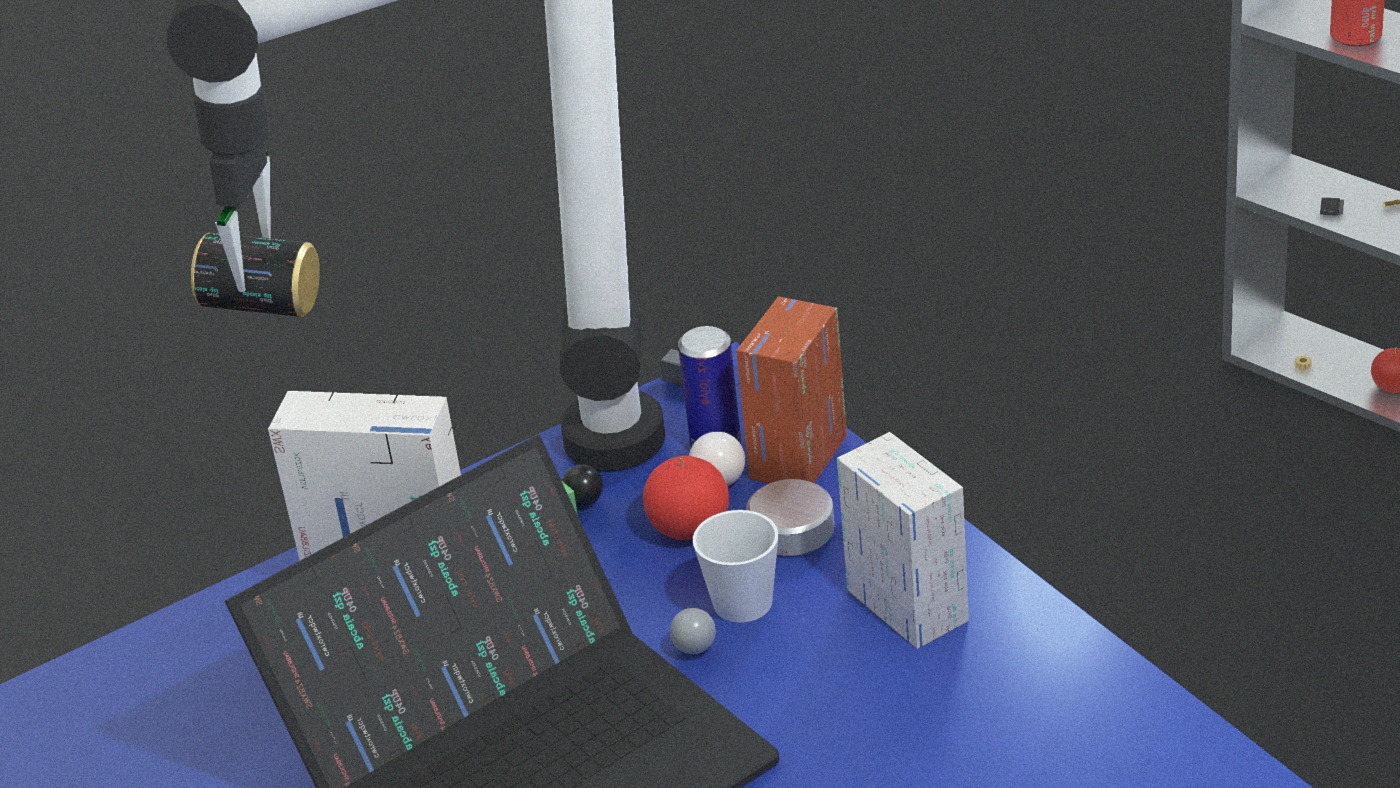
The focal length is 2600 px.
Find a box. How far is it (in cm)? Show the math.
Location: (792, 391)
Edges: (784, 298), (798, 478)
Apparent span = sqrt((798 - 784)^2 + (478 - 298)^2) = 181 px
Actual span: about 17.9 cm
Depth = focal length * actual span / apparent span = 2600 * 17.9 / 181 = 257.1 cm
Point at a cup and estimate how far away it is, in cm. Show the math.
Location: (738, 563)
Edges: (735, 510), (735, 621)
Apparent span = 621 - 510 = 111 px
Actual span: about 10.5 cm
Depth = focal length * actual span / apparent span = 2600 * 10.5 / 111 = 245.9 cm
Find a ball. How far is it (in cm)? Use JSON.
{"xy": [692, 631], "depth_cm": 240.4}
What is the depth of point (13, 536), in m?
4.140
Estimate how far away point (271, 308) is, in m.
2.558
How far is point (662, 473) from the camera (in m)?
2.536
